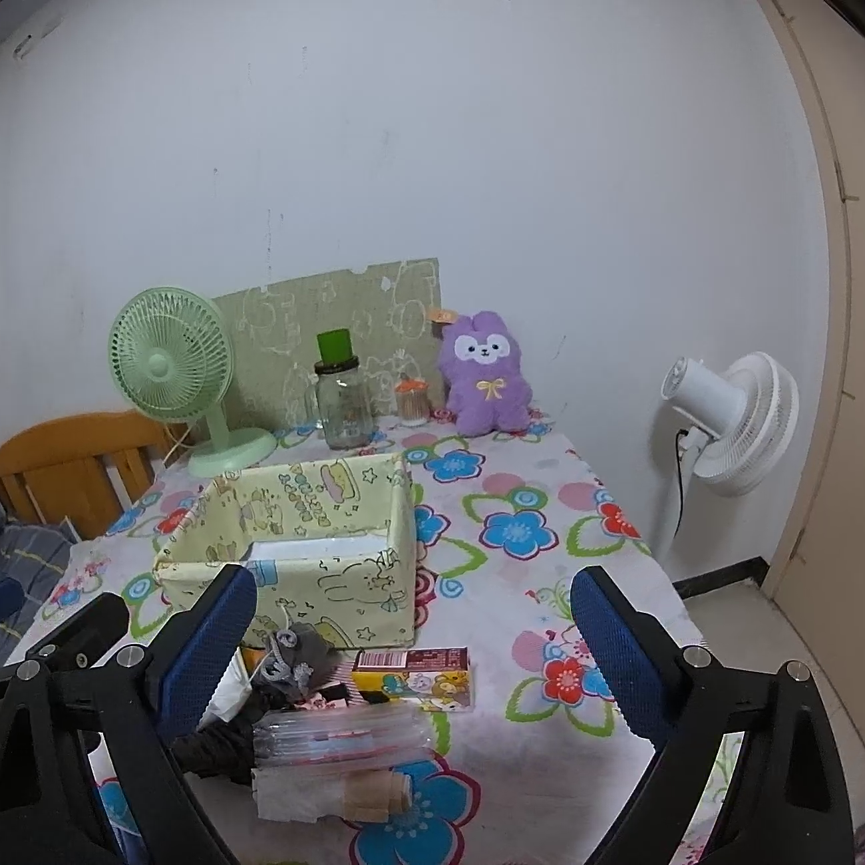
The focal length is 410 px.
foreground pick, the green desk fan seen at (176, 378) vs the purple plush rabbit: The green desk fan
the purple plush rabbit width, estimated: 128 mm
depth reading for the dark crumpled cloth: 190 mm
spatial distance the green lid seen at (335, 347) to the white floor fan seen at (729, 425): 698 mm
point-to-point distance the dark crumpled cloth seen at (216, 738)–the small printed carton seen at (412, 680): 134 mm
